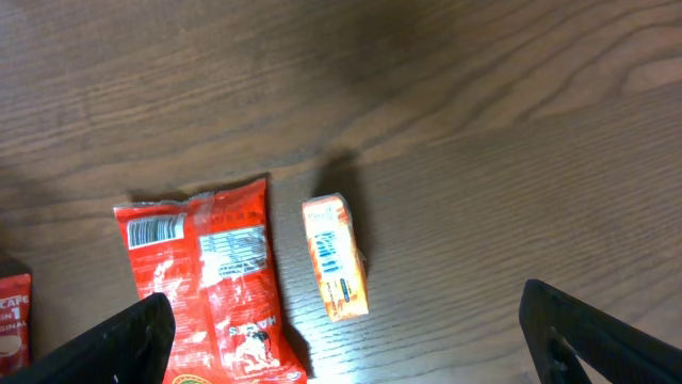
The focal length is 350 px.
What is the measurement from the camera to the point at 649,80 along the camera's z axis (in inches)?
9.93

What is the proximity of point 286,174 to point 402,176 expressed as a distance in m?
0.09

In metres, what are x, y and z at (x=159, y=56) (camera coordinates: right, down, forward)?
(-0.137, -0.103, 0.263)

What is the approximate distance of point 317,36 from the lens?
0.851 ft

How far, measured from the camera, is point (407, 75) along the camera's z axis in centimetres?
25.8

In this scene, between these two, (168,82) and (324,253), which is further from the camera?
(168,82)

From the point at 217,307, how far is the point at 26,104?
0.724 ft

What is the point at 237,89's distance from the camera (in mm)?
262

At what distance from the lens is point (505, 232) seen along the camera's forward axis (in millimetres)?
256

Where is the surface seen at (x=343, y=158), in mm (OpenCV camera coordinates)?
(4, -24, 259)

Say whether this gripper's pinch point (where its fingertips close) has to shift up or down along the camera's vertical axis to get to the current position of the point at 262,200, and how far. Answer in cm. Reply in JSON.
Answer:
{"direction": "up", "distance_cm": 2.8}

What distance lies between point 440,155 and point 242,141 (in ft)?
0.49

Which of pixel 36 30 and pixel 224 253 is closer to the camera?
pixel 224 253

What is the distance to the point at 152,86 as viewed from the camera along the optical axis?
0.865 feet

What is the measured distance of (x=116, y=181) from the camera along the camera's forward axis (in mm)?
265

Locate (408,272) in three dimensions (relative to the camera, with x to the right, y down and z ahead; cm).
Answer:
(5.3, 6.1, 25.8)

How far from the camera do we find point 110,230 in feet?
0.87

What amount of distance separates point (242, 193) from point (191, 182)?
0.04 meters

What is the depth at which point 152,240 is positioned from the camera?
0.766ft

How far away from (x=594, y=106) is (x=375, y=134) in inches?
6.41

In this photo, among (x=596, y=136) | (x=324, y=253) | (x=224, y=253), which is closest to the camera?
(x=324, y=253)

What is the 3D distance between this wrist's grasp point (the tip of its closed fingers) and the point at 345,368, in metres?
0.19

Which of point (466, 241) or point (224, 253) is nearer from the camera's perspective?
point (224, 253)

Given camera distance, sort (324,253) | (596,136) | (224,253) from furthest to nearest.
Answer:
(596,136), (224,253), (324,253)

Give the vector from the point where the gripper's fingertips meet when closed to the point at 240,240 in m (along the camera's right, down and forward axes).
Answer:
(-0.066, -0.001, 0.141)

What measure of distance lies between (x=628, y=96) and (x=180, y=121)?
33.5 centimetres

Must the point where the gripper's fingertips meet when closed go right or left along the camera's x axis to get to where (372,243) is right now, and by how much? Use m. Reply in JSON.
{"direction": "right", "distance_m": 0.026}
